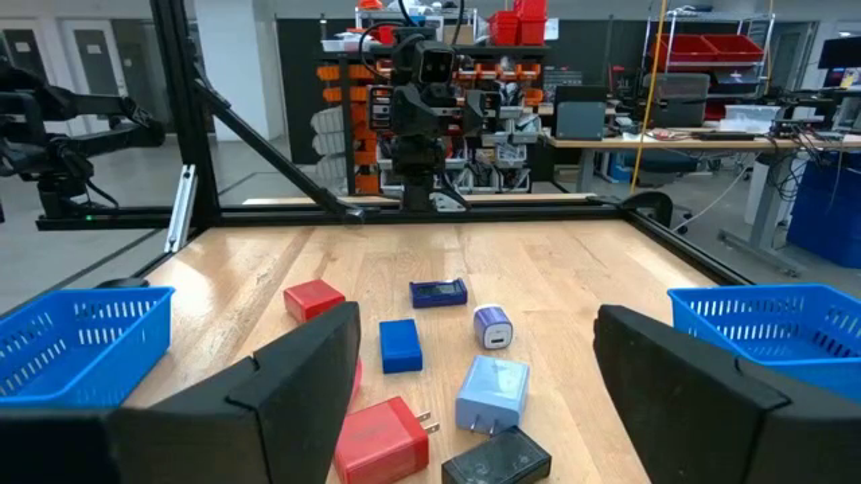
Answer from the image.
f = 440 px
Query: Would the gripper be moving toward the purple cube near column 491, row 327 if it shifted to the right? Write 1 for yes and 0 for no.
Result: 1
Query: left or right: gripper position relative to the blue block near column 401, row 344 in the image?
Result: Right.
